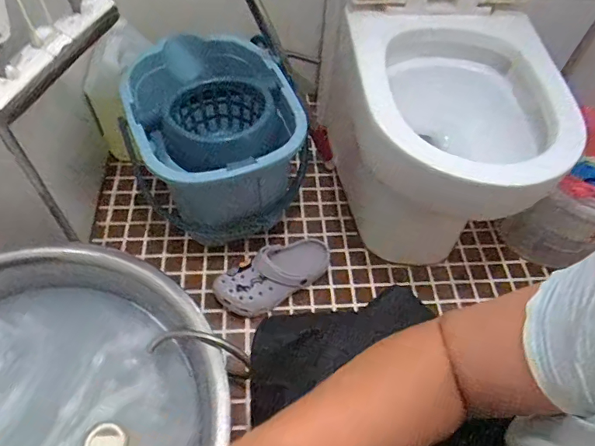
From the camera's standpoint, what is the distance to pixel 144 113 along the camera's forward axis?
811mm

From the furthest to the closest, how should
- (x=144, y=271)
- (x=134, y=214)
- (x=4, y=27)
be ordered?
(x=134, y=214)
(x=144, y=271)
(x=4, y=27)

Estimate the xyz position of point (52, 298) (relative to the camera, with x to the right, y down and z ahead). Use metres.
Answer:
(-0.431, 0.133, 0.783)

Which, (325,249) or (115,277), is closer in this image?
(115,277)

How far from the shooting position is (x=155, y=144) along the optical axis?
772mm

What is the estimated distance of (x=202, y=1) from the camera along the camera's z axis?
998 mm

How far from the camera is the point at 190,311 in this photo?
28.51 inches

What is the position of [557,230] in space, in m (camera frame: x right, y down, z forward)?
(0.534, 0.015, 0.914)

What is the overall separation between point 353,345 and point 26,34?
0.75 metres

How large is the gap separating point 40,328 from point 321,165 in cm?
68.7

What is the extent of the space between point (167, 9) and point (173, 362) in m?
0.82

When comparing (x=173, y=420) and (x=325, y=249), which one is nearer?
(x=173, y=420)

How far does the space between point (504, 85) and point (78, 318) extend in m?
0.94

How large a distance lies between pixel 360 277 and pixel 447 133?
0.36 m

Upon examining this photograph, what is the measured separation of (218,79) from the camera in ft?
2.64

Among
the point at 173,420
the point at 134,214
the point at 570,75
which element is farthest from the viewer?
the point at 570,75

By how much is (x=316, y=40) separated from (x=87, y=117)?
64.6cm

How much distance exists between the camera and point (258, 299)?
0.85 m

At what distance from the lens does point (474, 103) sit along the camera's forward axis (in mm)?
918

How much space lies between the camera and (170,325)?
77.2cm

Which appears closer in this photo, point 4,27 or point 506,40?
point 4,27

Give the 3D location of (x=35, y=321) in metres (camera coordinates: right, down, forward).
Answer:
(-0.456, 0.171, 0.773)

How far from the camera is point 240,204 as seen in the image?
997 mm
